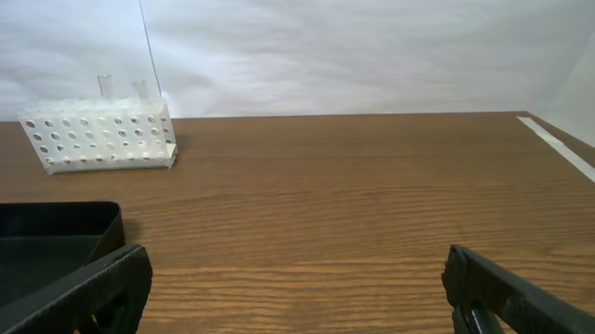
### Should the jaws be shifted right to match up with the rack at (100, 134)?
no

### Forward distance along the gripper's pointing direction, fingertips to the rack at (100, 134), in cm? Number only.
29.4

